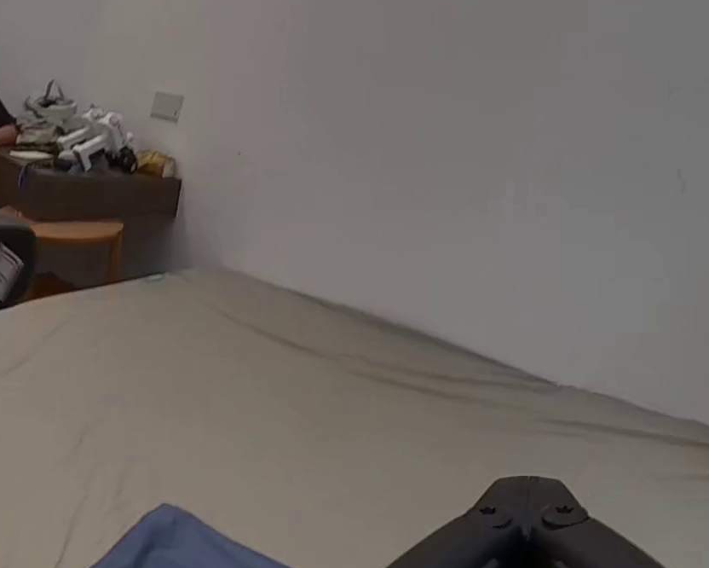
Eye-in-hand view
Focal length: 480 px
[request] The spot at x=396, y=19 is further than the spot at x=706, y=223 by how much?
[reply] about 0.3 metres
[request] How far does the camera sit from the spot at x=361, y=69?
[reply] about 1.4 metres
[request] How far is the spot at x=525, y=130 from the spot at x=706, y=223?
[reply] about 0.6 metres
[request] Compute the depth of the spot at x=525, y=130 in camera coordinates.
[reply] about 1.2 metres
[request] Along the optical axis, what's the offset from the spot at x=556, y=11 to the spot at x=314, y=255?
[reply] about 0.4 metres
